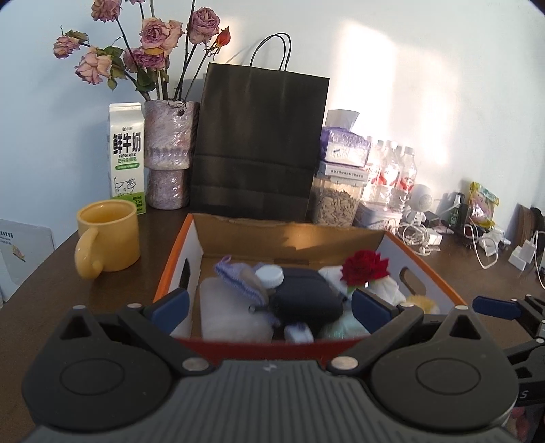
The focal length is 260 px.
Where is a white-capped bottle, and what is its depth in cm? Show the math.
Location: (270, 275)
Edge pixels: (261, 284), (283, 270)
Size in pixels = √((283 - 261)² + (284 - 270)²) = 26 px
Actual size ≈ 2.8 cm
Distance from the camera = focal length · actual size / size in pixels = 260 · 2.8 / 26 = 28.0 cm
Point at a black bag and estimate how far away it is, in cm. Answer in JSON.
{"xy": [259, 143], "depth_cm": 50.1}
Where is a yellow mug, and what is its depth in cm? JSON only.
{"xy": [109, 235], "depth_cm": 28.6}
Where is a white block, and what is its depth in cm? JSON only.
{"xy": [228, 315], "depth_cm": 22.3}
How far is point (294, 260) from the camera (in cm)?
40.9
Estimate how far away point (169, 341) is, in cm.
6.8
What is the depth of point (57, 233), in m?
0.64
